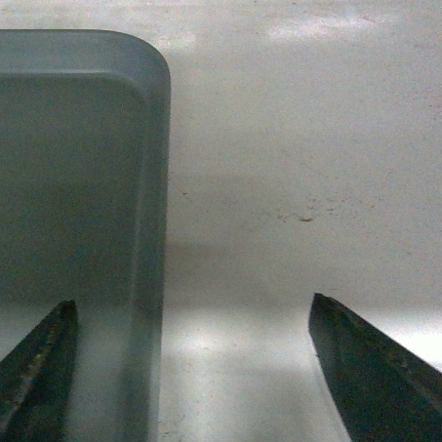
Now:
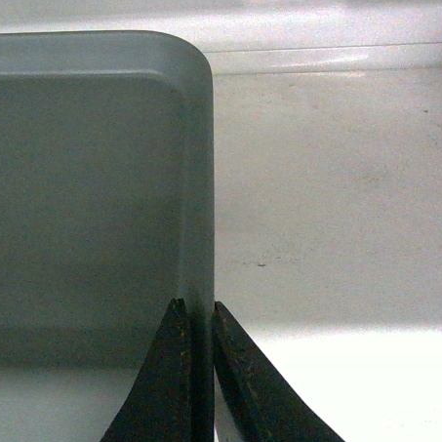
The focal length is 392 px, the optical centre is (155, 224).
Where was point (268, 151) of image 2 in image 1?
[306, 71]
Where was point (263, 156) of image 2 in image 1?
[300, 77]
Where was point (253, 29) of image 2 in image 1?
out of view
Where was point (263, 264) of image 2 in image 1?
[309, 219]
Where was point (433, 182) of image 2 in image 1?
out of view
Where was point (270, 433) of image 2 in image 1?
on the gripper
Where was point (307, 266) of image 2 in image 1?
[377, 223]
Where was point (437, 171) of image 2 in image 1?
out of view
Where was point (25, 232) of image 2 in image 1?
out of view
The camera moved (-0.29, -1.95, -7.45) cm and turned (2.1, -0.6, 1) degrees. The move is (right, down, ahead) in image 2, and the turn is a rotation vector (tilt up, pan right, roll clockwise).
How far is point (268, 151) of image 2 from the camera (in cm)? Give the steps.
In image 1: (306, 71)
Lens distortion: small
Corrected for the turn = (306, 71) rotated by (-2.1, 0.6, -1) degrees = (306, 84)
Shift in y = 84 - 151 = -67 px
Pixels from centre = 84 - 224 = -140 px
Depth = (focal length × move down - pixels from centre × move ahead) / shift = (392 × (-1.95) - (-140) × (-7.45)) / (-67) = (-764.4 - 1043) / (-67) = -1807.4 / (-67) = 27.0 cm
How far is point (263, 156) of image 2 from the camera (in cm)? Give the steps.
In image 1: (300, 77)
Lens distortion: small
Corrected for the turn = (300, 77) rotated by (-2.1, 0.6, -1) degrees = (300, 90)
Shift in y = 90 - 156 = -66 px
Pixels from centre = 90 - 224 = -134 px
Depth = (focal length × move down - pixels from centre × move ahead) / shift = (392 × (-1.95) - (-134) × (-7.45)) / (-66) = (-764.4 - 998.3) / (-66) = -1762.7 / (-66) = 26.7 cm
